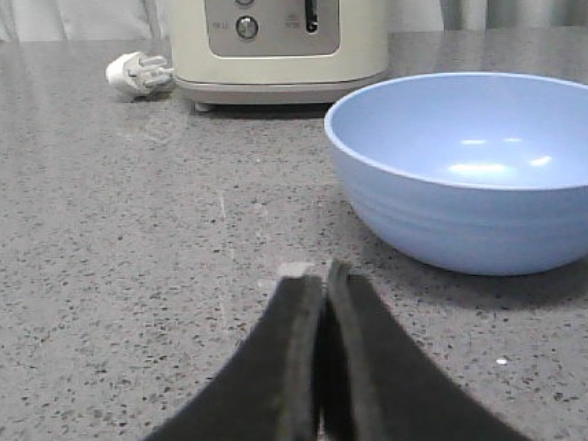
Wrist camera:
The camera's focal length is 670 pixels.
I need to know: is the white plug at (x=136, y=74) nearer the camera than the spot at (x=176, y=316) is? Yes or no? No
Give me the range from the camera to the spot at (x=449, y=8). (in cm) About 66.4cm
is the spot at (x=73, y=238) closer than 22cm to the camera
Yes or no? No
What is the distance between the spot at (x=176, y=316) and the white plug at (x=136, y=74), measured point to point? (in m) About 0.272m
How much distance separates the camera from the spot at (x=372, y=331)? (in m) About 0.097m
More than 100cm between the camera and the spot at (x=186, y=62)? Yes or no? No
